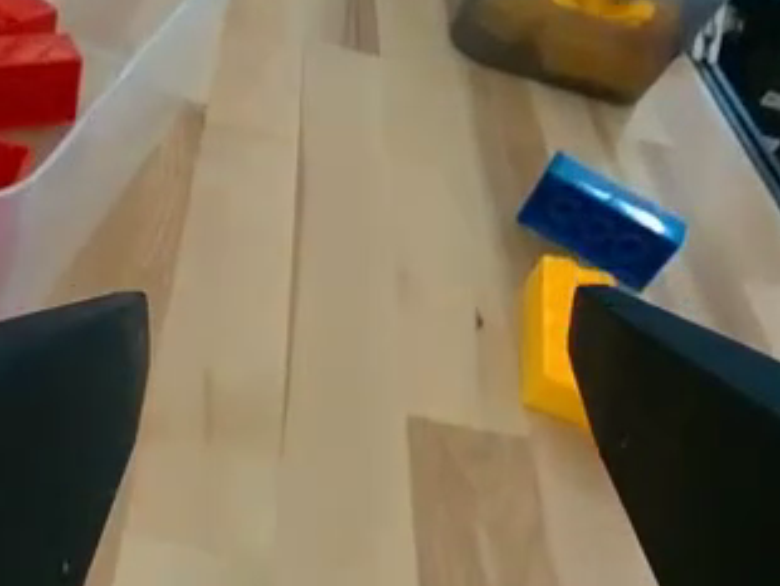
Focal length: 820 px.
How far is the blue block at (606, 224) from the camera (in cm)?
34.8
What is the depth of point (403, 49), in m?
0.47
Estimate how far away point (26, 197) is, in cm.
20.8
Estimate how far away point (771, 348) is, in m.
0.36
